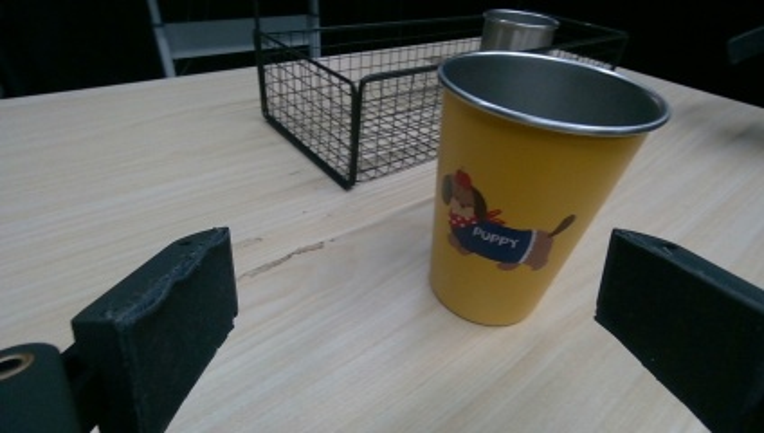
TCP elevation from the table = 3.3 in
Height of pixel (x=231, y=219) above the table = 0.0 in
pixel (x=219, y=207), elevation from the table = 0.0 in
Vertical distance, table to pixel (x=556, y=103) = 3.7 in
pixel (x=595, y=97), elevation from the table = 3.9 in
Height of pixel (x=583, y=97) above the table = 3.9 in
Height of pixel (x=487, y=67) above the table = 4.1 in
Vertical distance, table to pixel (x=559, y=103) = 3.7 in
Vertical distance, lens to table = 6.1 in
